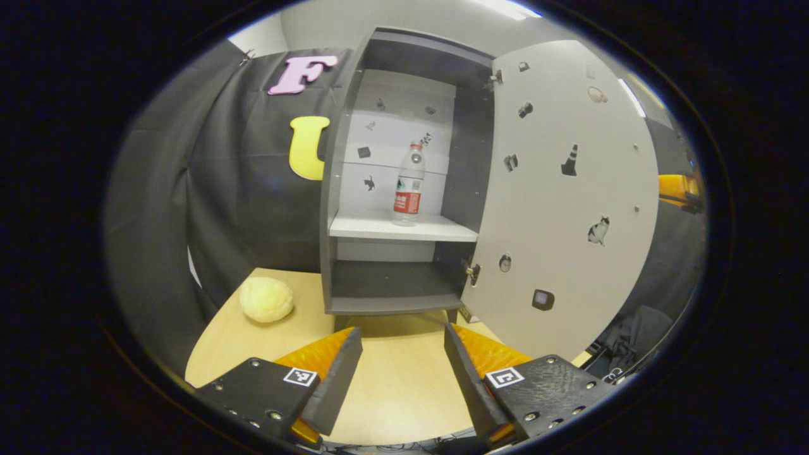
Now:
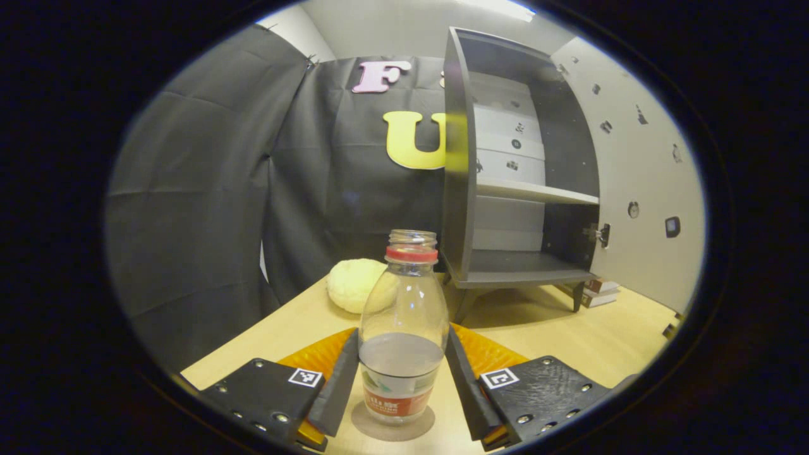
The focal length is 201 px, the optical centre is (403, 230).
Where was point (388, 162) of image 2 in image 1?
[290, 172]
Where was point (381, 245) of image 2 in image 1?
[289, 252]
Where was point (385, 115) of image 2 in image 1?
[293, 121]
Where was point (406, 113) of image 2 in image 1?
[313, 118]
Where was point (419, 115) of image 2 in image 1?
[327, 120]
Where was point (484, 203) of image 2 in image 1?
hidden
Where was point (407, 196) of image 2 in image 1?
[305, 207]
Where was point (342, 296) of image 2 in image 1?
[251, 312]
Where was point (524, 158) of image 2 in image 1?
[422, 174]
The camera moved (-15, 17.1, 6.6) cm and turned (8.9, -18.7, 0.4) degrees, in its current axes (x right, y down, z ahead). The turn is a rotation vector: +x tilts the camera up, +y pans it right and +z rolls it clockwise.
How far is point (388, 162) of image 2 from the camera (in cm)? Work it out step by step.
Same point in image 1: (290, 172)
Lens distortion: too large to triangulate
Depth ≈ 75.3 cm
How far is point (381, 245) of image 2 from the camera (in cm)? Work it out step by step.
Same point in image 1: (289, 252)
Lens distortion: too large to triangulate
Depth ≈ 79.5 cm
